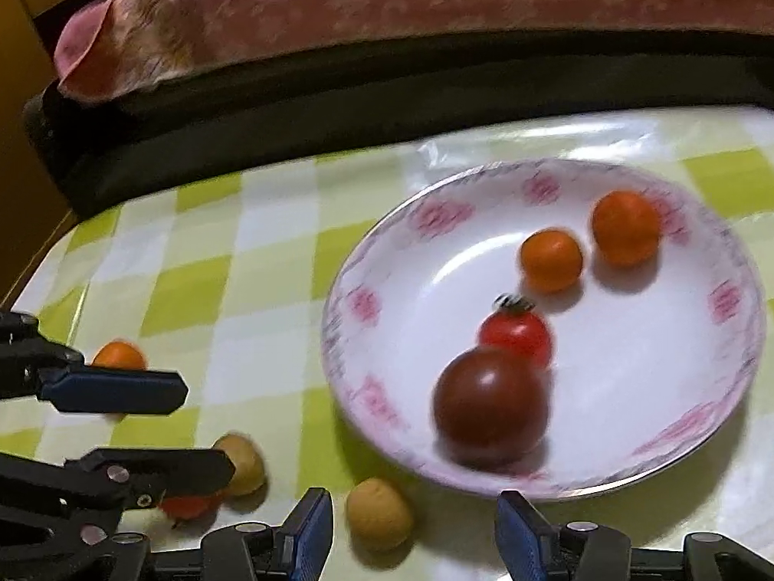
Excluding the object nearer the left edge of the view, which one remains, the small orange near (549, 254) or the small tan round fruit near (379, 514)?
the small orange
Turn this picture through a full turn: is the white floral plate near (656, 359) then on the right or left of it?
right
Which of the small orange near (549, 254) or the small tan round fruit near (379, 514) has the larger y coordinate if y increases upward in the image?
the small orange
Would the NumPy slice img[:, img.shape[1] // 2:] include the part of the white floral plate near (656, 359)?
yes
Treated as a south-up map, would the small orange near (549, 254) lie to the south of the small tan round fruit near (379, 514)?
yes
